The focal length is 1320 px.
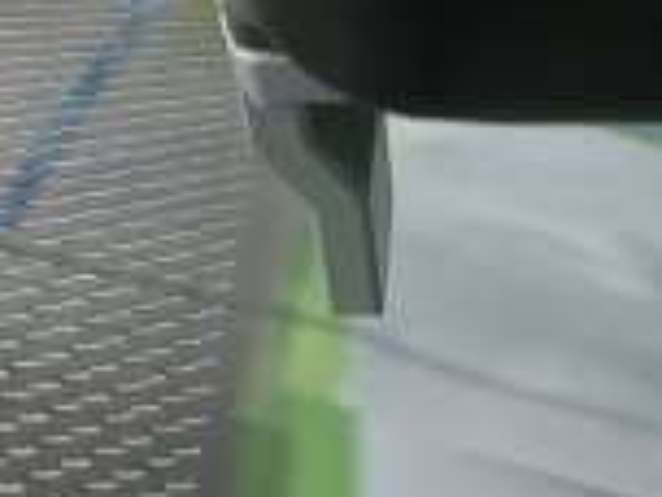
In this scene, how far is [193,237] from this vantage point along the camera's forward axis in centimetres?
67.4

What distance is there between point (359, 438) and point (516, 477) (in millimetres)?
78

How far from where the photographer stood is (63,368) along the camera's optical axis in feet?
1.852

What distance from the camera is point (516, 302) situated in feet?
2.430

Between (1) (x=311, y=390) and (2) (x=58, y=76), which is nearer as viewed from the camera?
(1) (x=311, y=390)

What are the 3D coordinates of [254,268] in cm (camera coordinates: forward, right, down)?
(67.0, -3.7, 1.0)

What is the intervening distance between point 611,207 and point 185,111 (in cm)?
30.1

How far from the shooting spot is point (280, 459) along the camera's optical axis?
0.558 meters

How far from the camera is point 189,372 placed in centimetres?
58.6

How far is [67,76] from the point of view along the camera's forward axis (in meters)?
0.775

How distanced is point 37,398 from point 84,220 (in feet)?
0.448

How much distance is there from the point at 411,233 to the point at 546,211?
0.421 feet

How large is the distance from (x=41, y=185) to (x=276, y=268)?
0.120 m

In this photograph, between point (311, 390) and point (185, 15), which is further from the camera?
point (185, 15)

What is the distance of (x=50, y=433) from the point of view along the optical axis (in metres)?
0.531

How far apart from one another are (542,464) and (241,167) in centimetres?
24.7

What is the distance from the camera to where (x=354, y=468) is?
568 mm

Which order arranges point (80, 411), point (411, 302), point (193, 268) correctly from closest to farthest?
point (80, 411)
point (193, 268)
point (411, 302)

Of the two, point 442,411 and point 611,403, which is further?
point 611,403

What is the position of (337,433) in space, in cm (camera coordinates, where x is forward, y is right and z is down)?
(58.4, 0.3, 8.1)

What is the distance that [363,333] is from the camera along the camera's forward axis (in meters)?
0.655

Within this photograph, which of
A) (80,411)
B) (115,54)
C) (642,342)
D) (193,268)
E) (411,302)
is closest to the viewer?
(80,411)

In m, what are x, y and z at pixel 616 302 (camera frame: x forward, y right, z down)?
(0.788, 0.172, 0.033)
